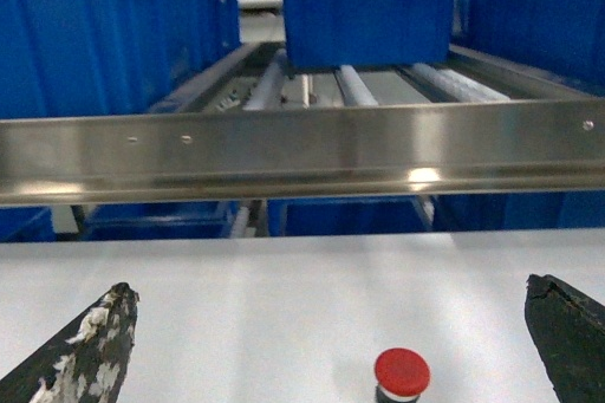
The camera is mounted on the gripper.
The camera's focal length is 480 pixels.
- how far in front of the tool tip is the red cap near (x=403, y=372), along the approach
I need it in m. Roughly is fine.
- around 0.14 metres
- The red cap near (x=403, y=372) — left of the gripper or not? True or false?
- false
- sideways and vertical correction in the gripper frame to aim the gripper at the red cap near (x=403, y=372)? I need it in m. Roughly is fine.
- right by 0.06 metres; down by 0.21 metres
